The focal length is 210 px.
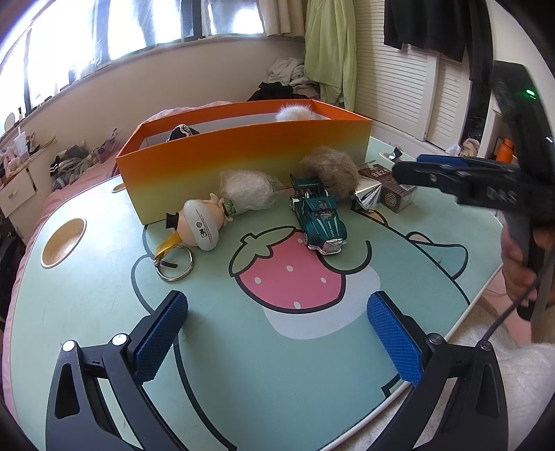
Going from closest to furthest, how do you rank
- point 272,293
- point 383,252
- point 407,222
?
point 272,293 < point 383,252 < point 407,222

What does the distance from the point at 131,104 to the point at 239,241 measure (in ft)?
4.624

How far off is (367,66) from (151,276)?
51.30 inches

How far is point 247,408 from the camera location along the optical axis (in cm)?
7.3

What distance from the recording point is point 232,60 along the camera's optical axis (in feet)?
3.389

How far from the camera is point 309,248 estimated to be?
0.144 m

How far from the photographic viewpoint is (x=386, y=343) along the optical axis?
0.267 ft

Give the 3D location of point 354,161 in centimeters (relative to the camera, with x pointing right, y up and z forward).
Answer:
(8.7, 7.8, 21.4)

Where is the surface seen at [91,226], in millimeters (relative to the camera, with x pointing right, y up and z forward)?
(-200, 7, 168)

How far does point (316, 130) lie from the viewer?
17.0cm

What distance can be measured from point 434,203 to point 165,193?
0.907 ft

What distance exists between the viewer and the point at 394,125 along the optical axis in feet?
2.916

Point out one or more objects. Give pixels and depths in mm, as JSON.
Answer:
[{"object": "green toy car", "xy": [321, 219], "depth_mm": 140}, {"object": "white pompom", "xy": [248, 189], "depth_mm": 148}, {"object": "keychain doll", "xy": [201, 226], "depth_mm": 126}, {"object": "orange box", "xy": [243, 163], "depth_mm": 166}, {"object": "brown pompom", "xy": [330, 168], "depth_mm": 153}, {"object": "table", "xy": [243, 364], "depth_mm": 90}]

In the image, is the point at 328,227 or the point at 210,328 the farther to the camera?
the point at 328,227

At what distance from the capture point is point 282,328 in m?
0.106

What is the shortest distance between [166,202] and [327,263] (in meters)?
0.136

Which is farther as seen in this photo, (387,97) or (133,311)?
(387,97)

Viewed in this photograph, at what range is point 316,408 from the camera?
0.238 ft
